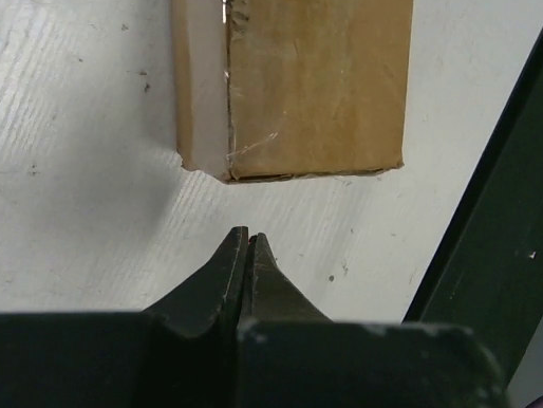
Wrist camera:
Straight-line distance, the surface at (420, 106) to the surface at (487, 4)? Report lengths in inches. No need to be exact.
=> Roughly 3 in in a straight line.
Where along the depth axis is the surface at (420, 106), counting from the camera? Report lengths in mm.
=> The camera is 248 mm from the surface at (420, 106).
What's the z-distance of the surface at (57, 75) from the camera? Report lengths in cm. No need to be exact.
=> It's 17 cm away.
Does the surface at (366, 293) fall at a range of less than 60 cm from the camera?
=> yes
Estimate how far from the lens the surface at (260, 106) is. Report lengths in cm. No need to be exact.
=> It's roughly 13 cm from the lens.
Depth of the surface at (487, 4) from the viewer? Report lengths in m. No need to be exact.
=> 0.25 m.
